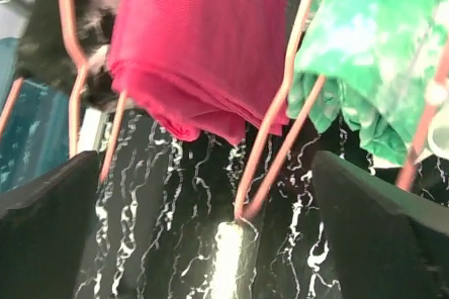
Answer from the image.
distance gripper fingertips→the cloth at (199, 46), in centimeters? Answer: approx 19.6 centimeters
